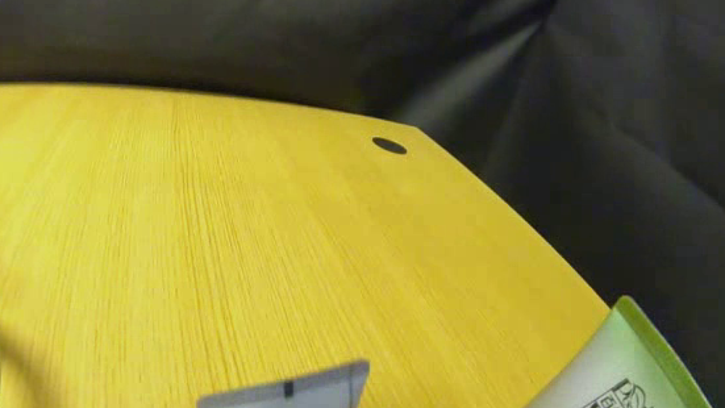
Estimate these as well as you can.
Along the camera's depth axis, how much farther is pixel (51, 302) than pixel (69, 382) in mm? No need to be exact.
Approximately 35 mm
From this vantage point, how far off is the wooden table near (194, 217) in mm? No need to be exact.
Approximately 287 mm
Could you figure out which of pixel (278, 140) and pixel (462, 13) is farther away?
Pixel (462, 13)
